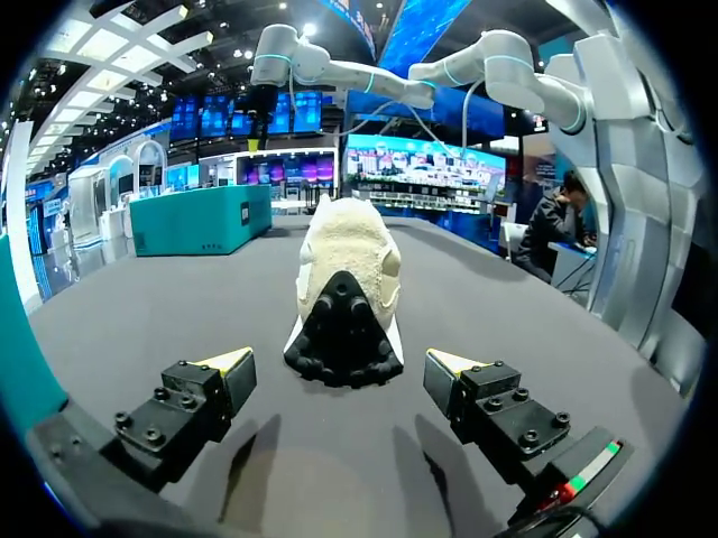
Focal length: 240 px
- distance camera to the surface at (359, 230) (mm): 136
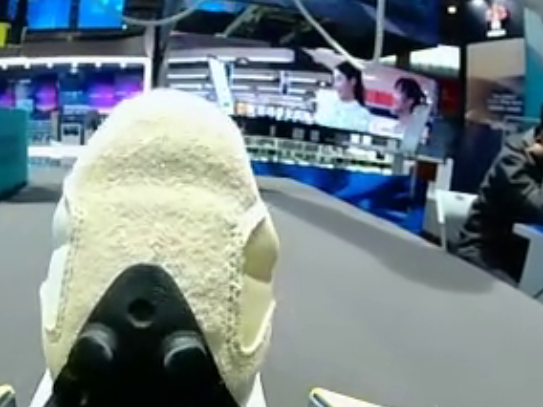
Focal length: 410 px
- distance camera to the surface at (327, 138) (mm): 2694
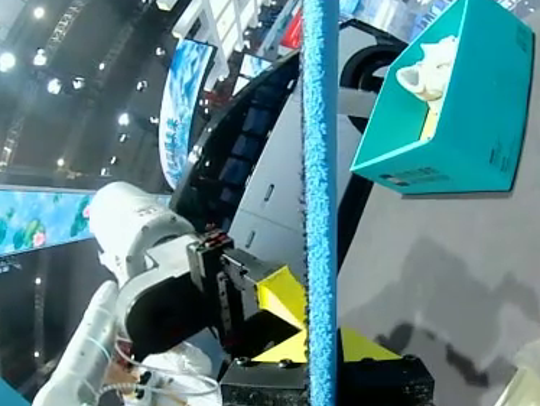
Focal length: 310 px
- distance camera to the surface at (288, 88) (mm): 2657
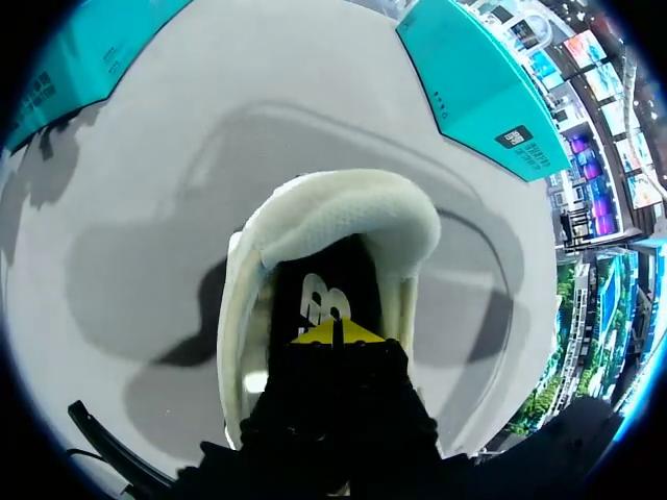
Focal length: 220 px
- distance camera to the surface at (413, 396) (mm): 60
